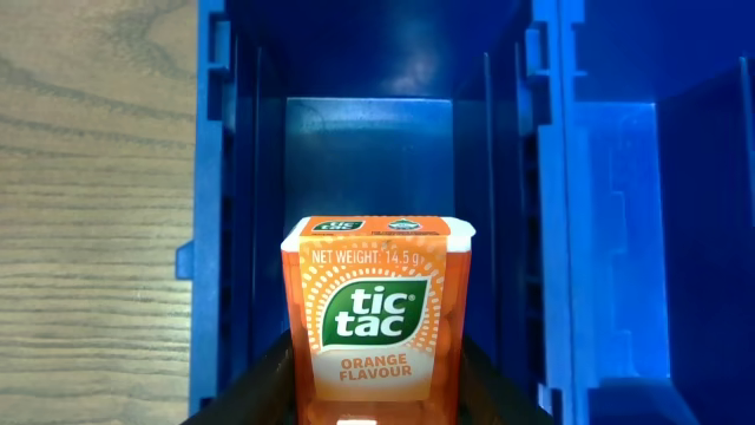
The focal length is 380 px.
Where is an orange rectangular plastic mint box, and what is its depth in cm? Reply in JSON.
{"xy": [375, 269], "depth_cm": 7.4}
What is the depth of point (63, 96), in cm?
18.2
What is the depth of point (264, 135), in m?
0.14
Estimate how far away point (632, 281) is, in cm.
18.1
